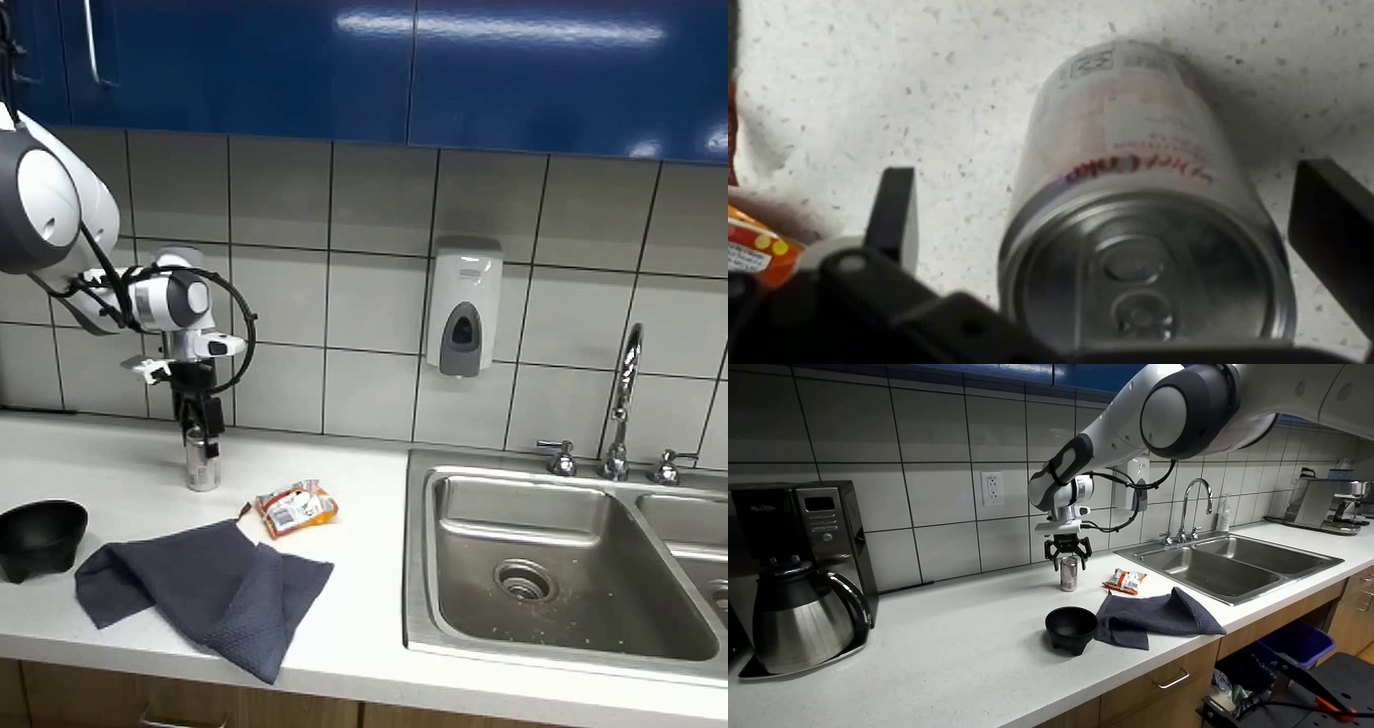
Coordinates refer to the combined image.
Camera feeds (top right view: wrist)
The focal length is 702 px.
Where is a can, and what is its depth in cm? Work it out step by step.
Pixel: (1136, 186)
Endpoints: (1012, 198), (1254, 187)
Span in the image = sqrt((1254 - 1012)^2 + (198 - 187)^2) = 242 px
Actual span ≈ 4.6 cm
Depth = focal length * actual span / span in the image = 702 * 4.6 / 242 = 13.3 cm
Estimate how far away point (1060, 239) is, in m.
0.126
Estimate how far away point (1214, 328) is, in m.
0.129
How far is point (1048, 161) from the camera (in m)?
0.143
